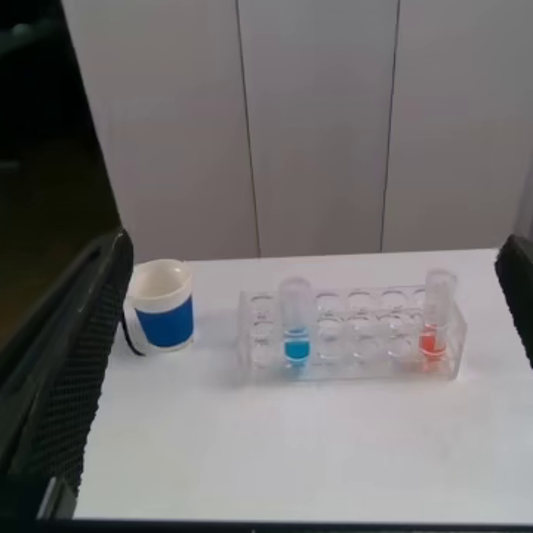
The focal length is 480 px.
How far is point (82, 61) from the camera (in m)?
1.107
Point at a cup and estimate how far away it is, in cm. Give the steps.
Location: (162, 280)
Endpoints: (158, 259), (162, 348)
Size in pixels = sqrt((162 - 158)^2 + (348 - 259)^2) = 89 px
Physical size ≈ 10.6 cm
Depth = focal length * physical size / size in pixels = 480 * 10.6 / 89 = 57.2 cm
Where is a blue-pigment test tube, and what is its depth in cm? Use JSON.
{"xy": [296, 301], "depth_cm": 48.8}
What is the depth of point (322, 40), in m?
1.199
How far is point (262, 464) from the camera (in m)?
0.450
